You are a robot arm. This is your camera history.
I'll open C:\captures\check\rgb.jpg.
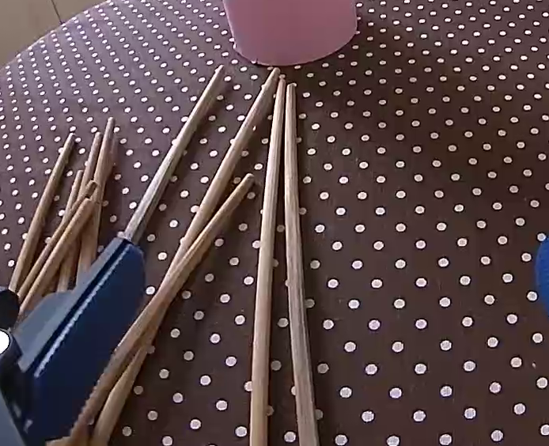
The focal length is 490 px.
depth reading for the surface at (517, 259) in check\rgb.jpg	16.8 cm.
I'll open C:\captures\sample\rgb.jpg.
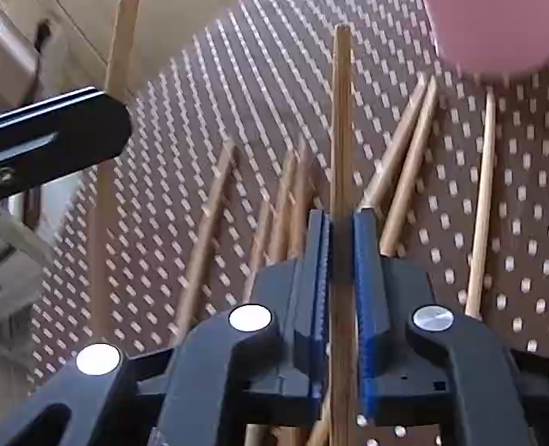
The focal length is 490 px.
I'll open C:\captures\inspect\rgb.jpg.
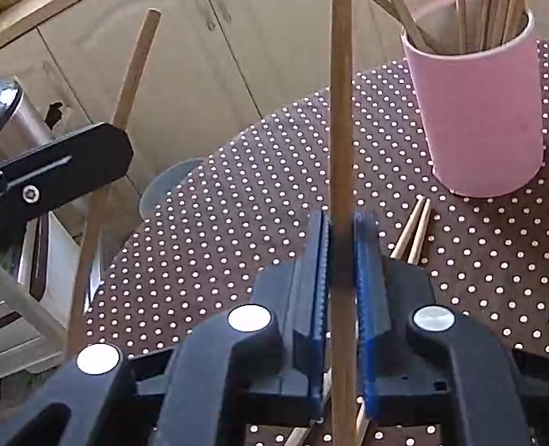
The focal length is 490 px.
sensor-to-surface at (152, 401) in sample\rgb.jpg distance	7.6 cm.
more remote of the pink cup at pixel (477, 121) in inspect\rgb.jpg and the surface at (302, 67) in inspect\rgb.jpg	The surface at (302, 67) in inspect\rgb.jpg.
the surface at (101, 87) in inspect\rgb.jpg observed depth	116.0 cm.
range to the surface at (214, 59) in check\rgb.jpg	28.6 cm.
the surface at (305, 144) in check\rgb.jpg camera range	22.8 cm.
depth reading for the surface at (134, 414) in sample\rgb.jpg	7.5 cm.
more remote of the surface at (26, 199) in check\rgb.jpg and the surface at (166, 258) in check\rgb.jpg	The surface at (26, 199) in check\rgb.jpg.
